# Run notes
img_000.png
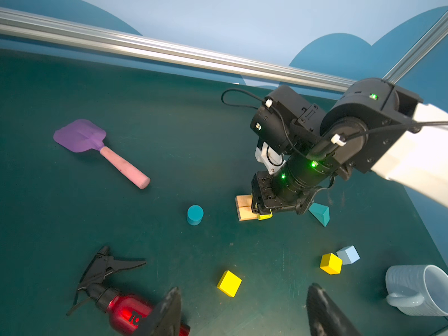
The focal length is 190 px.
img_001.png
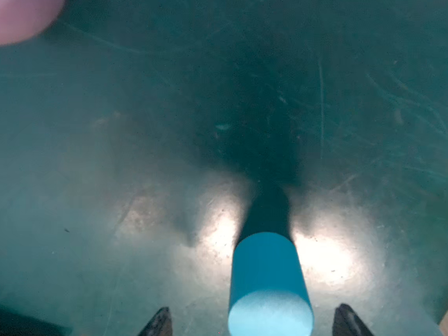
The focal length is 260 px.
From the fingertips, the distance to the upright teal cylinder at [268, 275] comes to 0.017 m.
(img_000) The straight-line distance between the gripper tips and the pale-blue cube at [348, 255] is 0.420 m.
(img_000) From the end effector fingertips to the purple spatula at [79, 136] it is 0.440 m.
